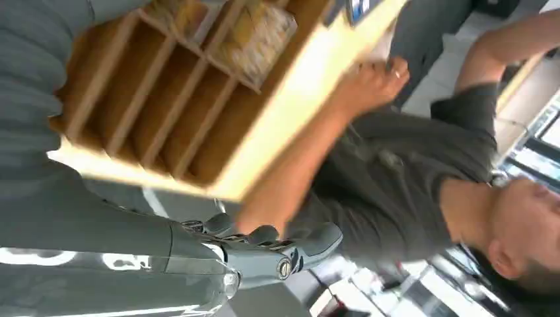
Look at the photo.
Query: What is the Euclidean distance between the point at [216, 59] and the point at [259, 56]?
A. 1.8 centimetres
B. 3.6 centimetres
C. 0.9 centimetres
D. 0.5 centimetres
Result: B.
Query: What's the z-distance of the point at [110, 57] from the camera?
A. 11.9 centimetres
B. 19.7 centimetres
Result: B.
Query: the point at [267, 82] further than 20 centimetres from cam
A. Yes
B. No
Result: A.
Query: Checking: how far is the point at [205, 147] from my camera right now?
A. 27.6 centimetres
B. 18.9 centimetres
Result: A.
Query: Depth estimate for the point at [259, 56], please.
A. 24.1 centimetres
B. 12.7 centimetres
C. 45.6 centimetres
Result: A.
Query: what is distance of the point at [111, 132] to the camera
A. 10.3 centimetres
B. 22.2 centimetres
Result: B.
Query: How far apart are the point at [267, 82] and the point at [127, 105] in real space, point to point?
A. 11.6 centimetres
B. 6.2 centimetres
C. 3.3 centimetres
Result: A.
